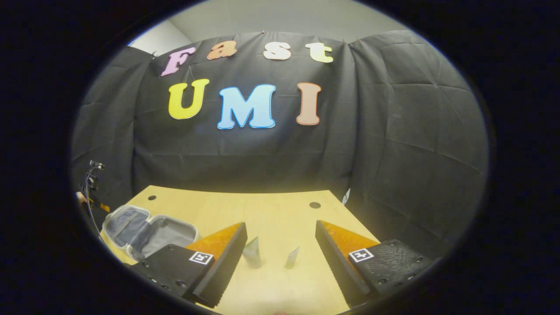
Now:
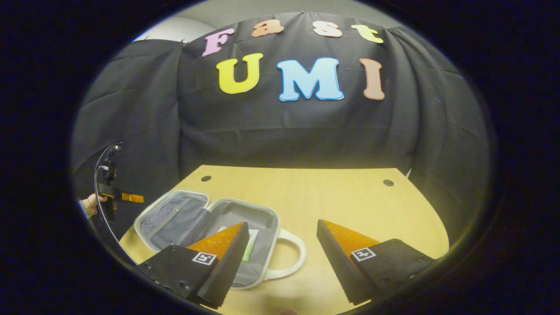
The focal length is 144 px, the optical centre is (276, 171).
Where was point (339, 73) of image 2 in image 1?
[273, 100]
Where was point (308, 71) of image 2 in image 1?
[245, 99]
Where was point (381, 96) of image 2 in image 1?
[315, 121]
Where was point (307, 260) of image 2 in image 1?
hidden
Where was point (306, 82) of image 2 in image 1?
[241, 110]
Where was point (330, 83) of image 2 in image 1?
[264, 111]
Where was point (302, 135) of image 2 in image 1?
[235, 162]
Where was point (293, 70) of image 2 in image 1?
[232, 98]
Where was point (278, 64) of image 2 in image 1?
[220, 92]
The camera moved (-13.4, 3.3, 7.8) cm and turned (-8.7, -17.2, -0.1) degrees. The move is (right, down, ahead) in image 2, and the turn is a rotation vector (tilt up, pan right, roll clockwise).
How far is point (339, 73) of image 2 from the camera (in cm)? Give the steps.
In image 1: (273, 100)
Lens distortion: too large to triangulate
Depth ≈ 54.1 cm
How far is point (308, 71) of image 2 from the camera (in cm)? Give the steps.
In image 1: (245, 99)
Lens distortion: too large to triangulate
Depth ≈ 58.6 cm
